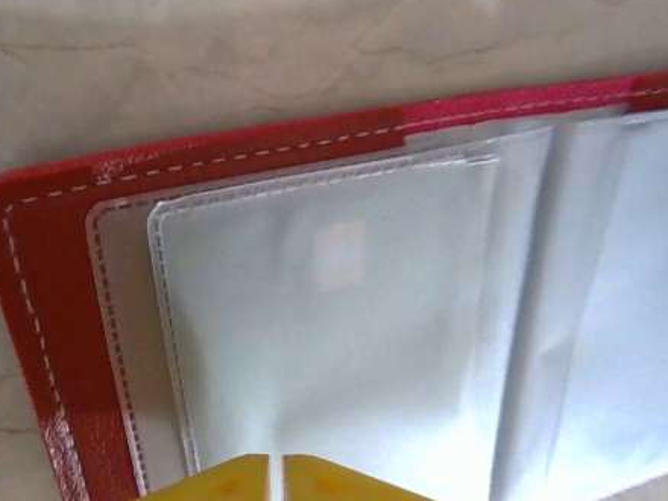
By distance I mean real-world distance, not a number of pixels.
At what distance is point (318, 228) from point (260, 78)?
23mm

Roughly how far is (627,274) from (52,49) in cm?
10.6

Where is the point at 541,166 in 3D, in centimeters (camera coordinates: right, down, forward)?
(3.3, -1.3, 9.9)

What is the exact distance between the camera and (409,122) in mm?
88

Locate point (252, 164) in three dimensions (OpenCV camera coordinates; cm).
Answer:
(-1.1, -1.2, 8.0)

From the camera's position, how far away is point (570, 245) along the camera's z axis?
0.358 feet

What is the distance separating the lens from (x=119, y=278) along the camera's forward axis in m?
0.079

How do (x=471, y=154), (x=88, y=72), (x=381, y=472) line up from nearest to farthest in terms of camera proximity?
(x=88, y=72)
(x=471, y=154)
(x=381, y=472)

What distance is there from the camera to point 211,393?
0.302 feet

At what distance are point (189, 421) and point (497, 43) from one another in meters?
0.075

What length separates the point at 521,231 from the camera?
103 millimetres

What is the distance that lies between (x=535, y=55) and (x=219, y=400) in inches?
2.89

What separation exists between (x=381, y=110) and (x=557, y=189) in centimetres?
3.6

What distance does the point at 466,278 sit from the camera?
10.3cm

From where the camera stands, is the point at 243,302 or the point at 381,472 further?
the point at 381,472

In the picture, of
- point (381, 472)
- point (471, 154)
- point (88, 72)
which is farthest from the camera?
point (381, 472)

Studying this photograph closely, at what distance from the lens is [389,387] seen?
0.347 feet

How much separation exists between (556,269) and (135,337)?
74mm

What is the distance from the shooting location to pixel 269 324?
0.091 m

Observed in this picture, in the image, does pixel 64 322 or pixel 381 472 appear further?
pixel 381 472

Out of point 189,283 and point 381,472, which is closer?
point 189,283

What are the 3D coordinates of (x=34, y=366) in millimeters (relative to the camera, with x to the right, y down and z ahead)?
(-42, 16, 79)

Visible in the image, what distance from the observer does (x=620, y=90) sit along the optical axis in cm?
10.1
